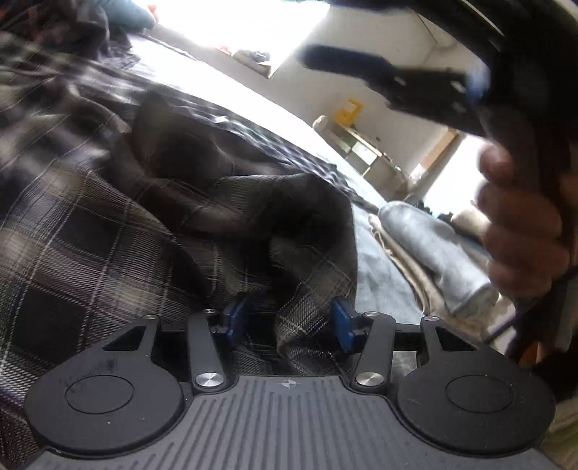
the point at [145, 140] camera range	17.3cm
depth reading for the point at [370, 24]	182.4cm
the point at [448, 362] camera range	6.3cm
